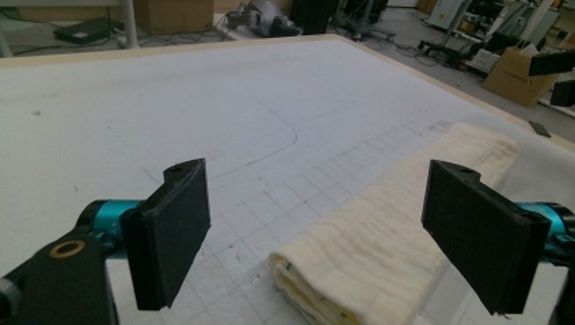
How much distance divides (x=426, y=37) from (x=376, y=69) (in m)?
3.821

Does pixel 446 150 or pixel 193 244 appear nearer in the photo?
pixel 193 244

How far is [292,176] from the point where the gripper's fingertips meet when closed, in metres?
0.130

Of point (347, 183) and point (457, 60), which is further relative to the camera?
point (457, 60)

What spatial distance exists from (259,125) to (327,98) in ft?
0.394

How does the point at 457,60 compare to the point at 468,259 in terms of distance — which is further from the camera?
the point at 457,60

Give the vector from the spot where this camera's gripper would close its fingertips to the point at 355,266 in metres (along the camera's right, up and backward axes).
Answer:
(0.028, -0.050, -0.050)

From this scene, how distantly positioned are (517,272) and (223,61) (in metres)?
0.397

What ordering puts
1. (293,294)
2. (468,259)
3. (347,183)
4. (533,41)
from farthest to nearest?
1. (533,41)
2. (347,183)
3. (293,294)
4. (468,259)

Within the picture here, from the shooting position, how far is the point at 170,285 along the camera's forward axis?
7.1cm

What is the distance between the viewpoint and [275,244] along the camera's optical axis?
18.9 cm

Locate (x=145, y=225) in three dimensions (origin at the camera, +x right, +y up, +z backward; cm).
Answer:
(-3.1, -1.4, -6.3)

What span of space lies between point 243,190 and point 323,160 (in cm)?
8.4

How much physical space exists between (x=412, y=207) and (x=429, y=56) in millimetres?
3505

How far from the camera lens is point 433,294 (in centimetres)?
18.2

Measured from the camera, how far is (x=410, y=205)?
0.681ft

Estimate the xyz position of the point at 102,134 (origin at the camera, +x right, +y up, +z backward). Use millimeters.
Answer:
(-150, 23, -237)

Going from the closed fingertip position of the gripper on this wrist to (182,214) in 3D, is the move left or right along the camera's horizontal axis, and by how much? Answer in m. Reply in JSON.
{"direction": "left", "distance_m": 0.038}

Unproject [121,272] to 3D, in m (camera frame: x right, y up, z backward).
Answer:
(-0.089, -0.059, -0.156)

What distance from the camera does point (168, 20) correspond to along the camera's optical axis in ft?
7.102

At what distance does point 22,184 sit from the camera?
0.185 m

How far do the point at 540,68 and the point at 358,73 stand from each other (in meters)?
0.223

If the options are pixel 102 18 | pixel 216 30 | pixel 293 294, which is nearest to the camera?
pixel 293 294

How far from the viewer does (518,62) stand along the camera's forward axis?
2438 mm

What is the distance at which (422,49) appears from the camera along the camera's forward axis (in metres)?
3.274

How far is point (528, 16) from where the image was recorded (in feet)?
9.531

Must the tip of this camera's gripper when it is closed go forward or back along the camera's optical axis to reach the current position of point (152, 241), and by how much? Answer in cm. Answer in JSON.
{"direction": "back", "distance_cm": 4.9}
